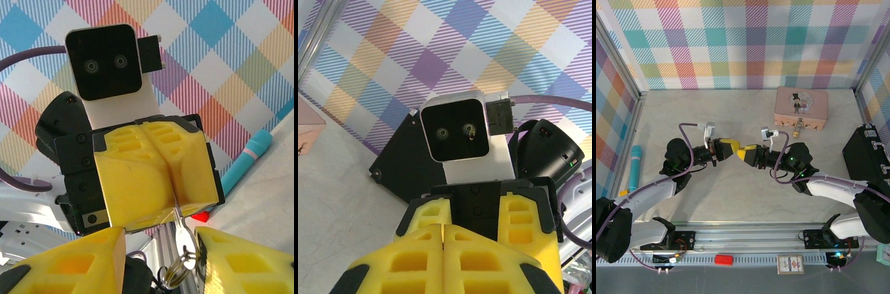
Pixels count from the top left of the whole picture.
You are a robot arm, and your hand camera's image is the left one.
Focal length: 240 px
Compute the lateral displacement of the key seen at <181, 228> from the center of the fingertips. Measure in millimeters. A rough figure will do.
8 mm to the right or so.
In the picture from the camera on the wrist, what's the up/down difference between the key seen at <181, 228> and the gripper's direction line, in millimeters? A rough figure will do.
8 mm up.
